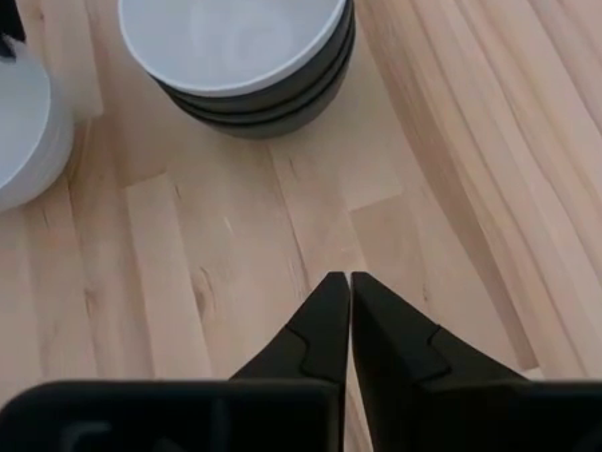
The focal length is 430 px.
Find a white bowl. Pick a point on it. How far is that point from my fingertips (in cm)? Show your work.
Where the fingertips would meet: at (355, 288), depth: about 10.9 cm
White bowl: at (225, 30), depth: about 31.5 cm
Ahead = object depth - fingertip depth = 31.5 - 10.9 = 20.6 cm
Right of the fingertips: about -7.5 cm
Down from the fingertips: about -15.3 cm
Distance = sqrt(ahead^2 + right^2 + down^2) = sqrt(20.6^2 + (-7.5)^2 + (-15.3)^2) = 26.7 cm
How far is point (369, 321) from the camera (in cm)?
8.3
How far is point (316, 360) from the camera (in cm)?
6.3
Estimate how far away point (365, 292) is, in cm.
9.2
